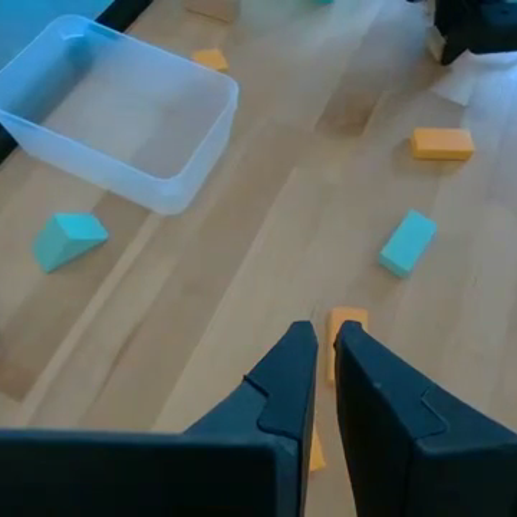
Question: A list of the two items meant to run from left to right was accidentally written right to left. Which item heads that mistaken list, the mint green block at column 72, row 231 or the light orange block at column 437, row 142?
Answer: the light orange block

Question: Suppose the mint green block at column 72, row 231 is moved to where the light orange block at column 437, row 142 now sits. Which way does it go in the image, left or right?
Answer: right

